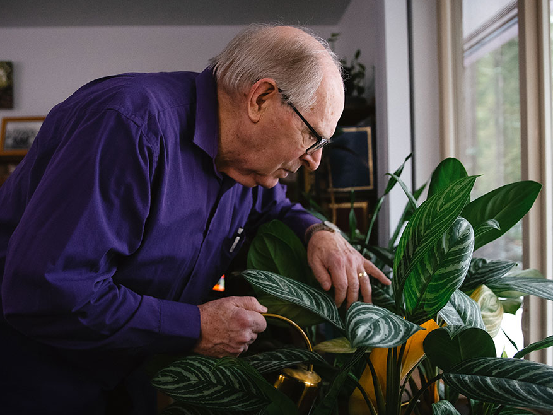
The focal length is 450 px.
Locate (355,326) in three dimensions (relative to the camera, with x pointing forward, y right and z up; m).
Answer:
(0.50, 0.09, -0.13)

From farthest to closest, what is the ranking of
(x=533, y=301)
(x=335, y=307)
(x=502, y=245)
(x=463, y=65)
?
1. (x=463, y=65)
2. (x=502, y=245)
3. (x=533, y=301)
4. (x=335, y=307)

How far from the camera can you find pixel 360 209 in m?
2.46

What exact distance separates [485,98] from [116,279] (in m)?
1.92

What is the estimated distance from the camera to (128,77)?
2.94 ft

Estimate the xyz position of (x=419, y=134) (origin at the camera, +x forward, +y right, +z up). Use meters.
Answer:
(2.38, 0.73, 0.37)

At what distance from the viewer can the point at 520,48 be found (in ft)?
5.30

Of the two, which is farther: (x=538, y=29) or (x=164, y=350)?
(x=538, y=29)

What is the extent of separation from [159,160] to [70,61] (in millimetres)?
3780

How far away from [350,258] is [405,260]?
322 mm

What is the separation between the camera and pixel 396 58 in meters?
2.39

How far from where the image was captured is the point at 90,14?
3684 mm

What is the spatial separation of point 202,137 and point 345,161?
159 cm

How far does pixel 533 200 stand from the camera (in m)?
0.79

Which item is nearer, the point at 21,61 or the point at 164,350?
the point at 164,350

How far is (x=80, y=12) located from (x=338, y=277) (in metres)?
3.62

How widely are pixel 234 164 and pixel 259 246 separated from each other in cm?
19

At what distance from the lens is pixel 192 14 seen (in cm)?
378

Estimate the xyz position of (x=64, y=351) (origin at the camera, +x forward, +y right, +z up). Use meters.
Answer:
(0.94, -0.46, -0.31)

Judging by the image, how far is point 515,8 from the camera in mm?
1819

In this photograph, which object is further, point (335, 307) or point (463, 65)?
point (463, 65)

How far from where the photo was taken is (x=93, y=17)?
3762mm

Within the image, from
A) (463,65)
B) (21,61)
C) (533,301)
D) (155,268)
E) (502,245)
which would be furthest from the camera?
(21,61)
